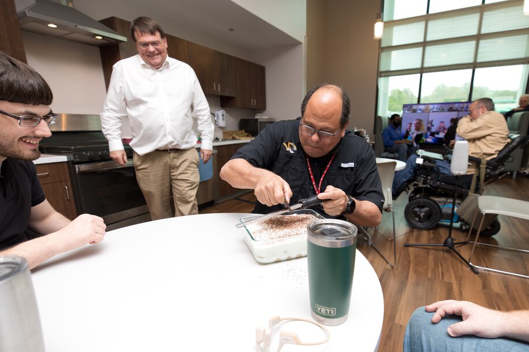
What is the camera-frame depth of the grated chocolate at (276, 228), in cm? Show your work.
Edge pixels: (245, 226), (316, 217)
True span across the view ≈ 22.2 cm
Apparent span = sqrt((316 - 245)^2 + (226 - 217)^2) = 72 px
Focal length ≈ 270 px
Distance from the camera = focal length * true span / apparent span = 270 * 22.2 / 72 = 83.2 cm
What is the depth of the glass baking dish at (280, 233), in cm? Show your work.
Edge pixels: (238, 227), (323, 217)
True span across the view ≈ 23.3 cm
Apparent span = sqrt((323 - 238)^2 + (227 - 217)^2) = 86 px
Distance from the camera = focal length * true span / apparent span = 270 * 23.3 / 86 = 73.2 cm
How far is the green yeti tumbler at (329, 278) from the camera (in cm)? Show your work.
Edge pixels: (333, 219), (327, 325)
True span across the view ≈ 19.0 cm
Apparent span = sqrt((333 - 327)^2 + (325 - 219)^2) = 106 px
Distance from the camera = focal length * true span / apparent span = 270 * 19.0 / 106 = 48.4 cm
